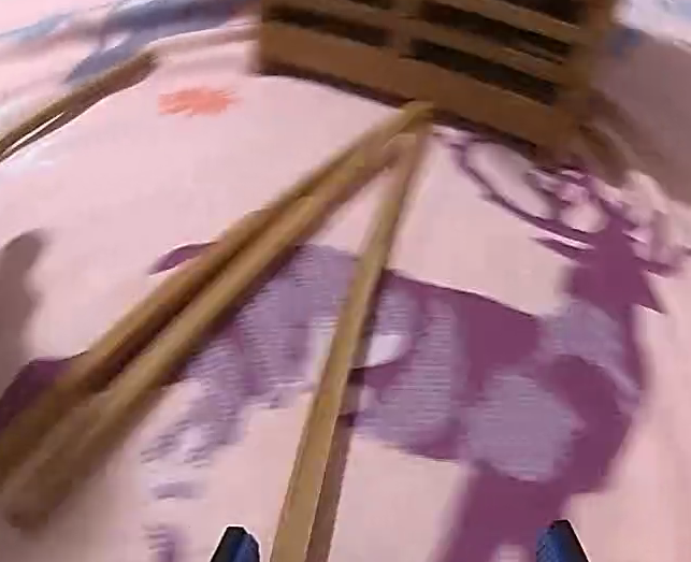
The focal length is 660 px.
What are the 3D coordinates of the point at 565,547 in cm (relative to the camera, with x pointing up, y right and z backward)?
(-4.2, 3.5, -9.6)

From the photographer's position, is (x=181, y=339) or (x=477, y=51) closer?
(x=181, y=339)

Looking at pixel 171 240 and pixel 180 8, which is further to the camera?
pixel 180 8

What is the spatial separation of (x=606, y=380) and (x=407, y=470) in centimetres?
6.1

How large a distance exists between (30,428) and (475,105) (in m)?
0.20

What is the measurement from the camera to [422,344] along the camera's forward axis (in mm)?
173

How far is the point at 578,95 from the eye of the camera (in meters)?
0.23

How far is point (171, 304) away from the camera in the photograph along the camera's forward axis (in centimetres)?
17.7

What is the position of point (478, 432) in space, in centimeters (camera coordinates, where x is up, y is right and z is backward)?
(-3.6, 3.2, -15.3)

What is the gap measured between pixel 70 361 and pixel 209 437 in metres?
0.04

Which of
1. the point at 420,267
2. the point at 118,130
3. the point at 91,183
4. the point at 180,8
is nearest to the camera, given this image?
the point at 420,267

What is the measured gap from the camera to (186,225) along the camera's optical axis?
0.669 feet

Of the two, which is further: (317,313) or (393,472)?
(317,313)

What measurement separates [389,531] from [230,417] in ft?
0.15

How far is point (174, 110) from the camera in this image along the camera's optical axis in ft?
0.84

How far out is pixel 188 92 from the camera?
26.8cm

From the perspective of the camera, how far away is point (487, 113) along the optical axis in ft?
0.82

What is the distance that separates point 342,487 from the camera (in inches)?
5.56

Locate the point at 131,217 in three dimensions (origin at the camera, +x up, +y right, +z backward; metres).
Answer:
(0.022, -0.069, -0.205)

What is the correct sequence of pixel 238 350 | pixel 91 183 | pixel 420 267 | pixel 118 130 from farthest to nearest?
pixel 118 130 > pixel 91 183 > pixel 420 267 > pixel 238 350

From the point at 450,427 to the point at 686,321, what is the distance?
8.6cm

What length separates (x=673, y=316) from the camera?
0.18m

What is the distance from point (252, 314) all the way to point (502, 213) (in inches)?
3.70
